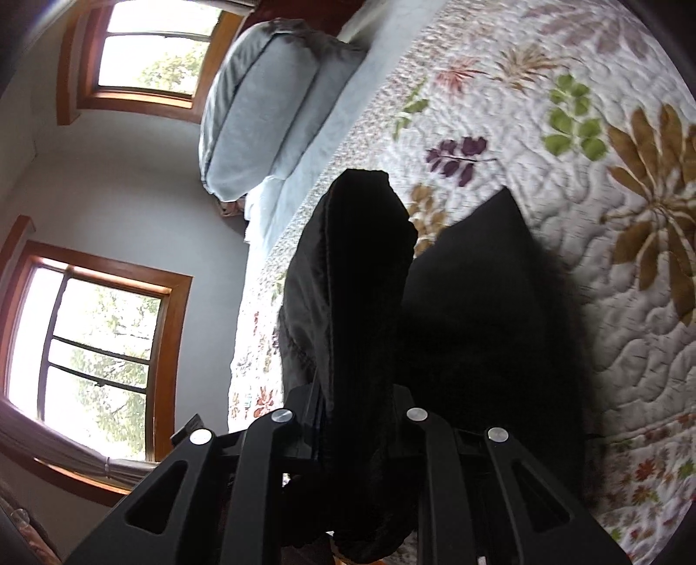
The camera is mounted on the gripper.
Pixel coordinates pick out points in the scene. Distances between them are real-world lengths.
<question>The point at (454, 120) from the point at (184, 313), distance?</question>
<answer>Looks like 187 cm.</answer>
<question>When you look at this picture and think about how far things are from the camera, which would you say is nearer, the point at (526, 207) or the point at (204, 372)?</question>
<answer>The point at (526, 207) is closest.</answer>
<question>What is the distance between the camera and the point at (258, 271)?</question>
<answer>Its depth is about 106 cm.</answer>
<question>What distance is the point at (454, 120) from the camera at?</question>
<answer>The depth is 23 cm.</answer>
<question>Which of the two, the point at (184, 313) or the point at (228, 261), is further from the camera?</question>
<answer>Farther: the point at (228, 261)</answer>
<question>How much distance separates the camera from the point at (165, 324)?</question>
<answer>149 cm from the camera.</answer>
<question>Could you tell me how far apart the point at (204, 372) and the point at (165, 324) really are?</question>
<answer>I get 43 cm.</answer>
